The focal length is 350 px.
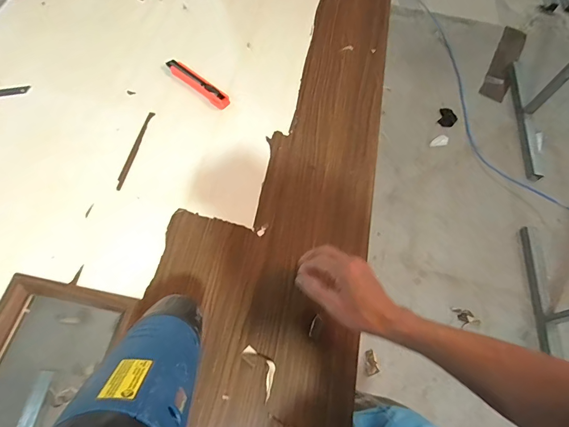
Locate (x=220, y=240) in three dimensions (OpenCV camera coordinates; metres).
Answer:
(-0.102, 0.043, 0.569)

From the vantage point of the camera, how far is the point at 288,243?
57.6 centimetres

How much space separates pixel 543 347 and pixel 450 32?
6.419 feet

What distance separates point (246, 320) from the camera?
513mm

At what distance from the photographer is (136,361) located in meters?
0.23

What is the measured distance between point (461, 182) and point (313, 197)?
140.1cm

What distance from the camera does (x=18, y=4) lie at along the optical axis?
80.0cm

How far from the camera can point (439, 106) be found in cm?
196.9

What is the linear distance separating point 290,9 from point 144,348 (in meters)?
0.86

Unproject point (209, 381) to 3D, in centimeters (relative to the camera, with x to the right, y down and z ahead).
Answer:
(-10.1, 22.4, 47.4)

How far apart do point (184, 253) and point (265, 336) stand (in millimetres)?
178

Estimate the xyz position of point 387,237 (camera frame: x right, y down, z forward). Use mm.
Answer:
(454, 105, 1560)

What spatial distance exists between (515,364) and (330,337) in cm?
22.6

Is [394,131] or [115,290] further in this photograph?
[394,131]

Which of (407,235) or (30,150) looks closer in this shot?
(30,150)

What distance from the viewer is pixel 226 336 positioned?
500 millimetres

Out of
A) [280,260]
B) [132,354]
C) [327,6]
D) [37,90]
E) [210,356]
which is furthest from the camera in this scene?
[327,6]

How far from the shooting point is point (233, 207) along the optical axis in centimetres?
59.4

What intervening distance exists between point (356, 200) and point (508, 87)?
6.787ft

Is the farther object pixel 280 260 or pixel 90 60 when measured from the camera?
pixel 90 60

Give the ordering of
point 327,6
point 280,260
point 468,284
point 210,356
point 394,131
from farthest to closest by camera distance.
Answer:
point 394,131
point 468,284
point 327,6
point 280,260
point 210,356

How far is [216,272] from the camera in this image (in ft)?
1.79

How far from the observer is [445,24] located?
7.746ft
